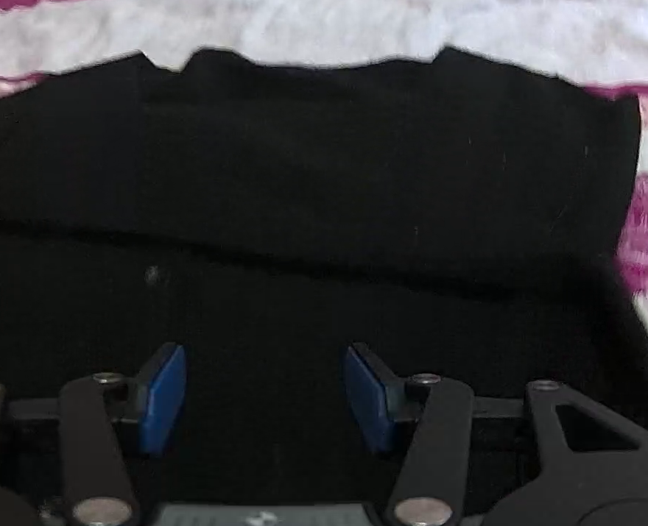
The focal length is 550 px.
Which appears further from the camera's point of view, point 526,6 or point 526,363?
point 526,6

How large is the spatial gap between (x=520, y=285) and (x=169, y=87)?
0.876ft

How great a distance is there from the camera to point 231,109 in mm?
317

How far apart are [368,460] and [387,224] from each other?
0.336 feet

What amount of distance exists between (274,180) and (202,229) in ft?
0.140

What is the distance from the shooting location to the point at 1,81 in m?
0.420

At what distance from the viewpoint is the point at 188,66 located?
36.0 cm

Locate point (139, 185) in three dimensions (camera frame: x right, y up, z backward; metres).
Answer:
(-0.092, 0.038, -0.262)

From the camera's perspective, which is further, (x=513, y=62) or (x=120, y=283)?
(x=513, y=62)

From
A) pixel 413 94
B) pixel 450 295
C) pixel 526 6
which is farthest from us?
pixel 526 6

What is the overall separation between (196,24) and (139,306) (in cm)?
31.6

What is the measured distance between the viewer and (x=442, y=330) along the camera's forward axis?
20.8 cm

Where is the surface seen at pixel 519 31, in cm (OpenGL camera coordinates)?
(15.5, 17.4, -37.7)

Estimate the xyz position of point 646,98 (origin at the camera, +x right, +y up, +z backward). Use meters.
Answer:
(0.213, 0.101, -0.301)

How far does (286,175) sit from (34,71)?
31.9 centimetres

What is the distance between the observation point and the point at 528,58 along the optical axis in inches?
13.84

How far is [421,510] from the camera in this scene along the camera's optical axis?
61mm

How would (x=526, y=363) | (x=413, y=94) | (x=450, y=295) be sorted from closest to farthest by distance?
(x=526, y=363) < (x=450, y=295) < (x=413, y=94)

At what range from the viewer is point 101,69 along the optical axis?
0.389 m

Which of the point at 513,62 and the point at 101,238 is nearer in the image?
the point at 101,238

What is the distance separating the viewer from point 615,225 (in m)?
0.221

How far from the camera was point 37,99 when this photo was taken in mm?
364

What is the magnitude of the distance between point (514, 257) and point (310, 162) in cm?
11.1
